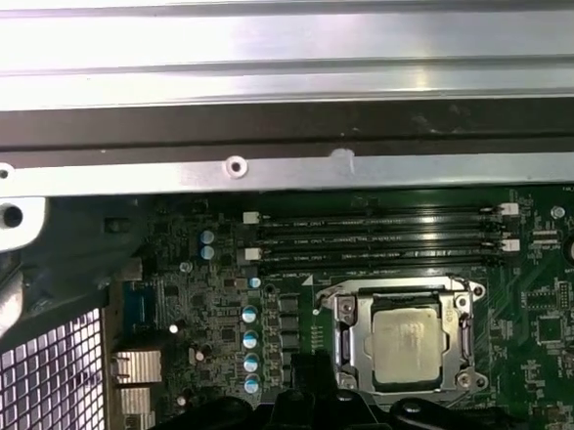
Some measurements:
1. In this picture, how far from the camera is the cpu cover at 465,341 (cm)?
22.7 centimetres
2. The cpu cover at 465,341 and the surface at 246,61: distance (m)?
0.223 metres
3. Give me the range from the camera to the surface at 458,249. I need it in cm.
23.2 centimetres
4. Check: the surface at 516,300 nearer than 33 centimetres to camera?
Yes
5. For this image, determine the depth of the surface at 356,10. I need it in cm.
25.7 centimetres
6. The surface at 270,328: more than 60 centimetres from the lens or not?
No
